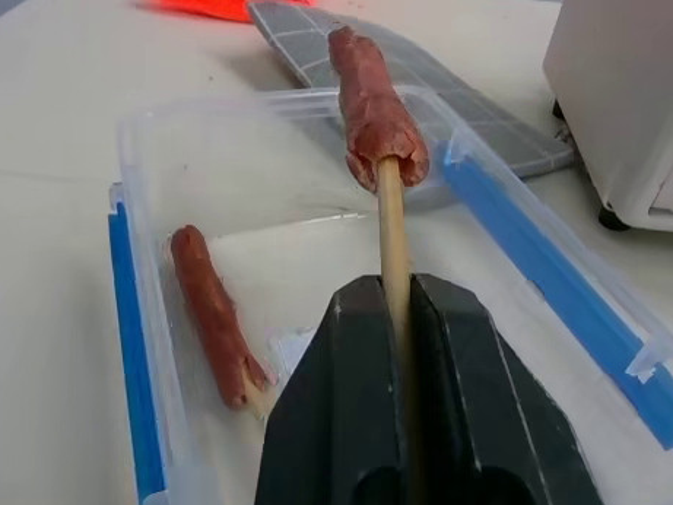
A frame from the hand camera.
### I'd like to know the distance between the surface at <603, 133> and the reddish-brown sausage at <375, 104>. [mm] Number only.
201

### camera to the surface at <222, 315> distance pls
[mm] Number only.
206

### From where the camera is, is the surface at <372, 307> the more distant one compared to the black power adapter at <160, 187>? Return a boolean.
Can't see any black power adapter.

